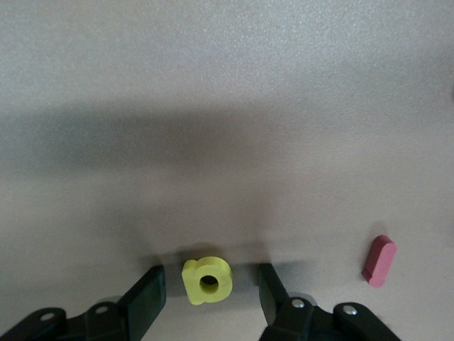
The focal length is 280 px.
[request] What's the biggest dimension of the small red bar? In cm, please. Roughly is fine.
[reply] 3 centimeters
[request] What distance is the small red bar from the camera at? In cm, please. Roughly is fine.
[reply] 15 centimeters
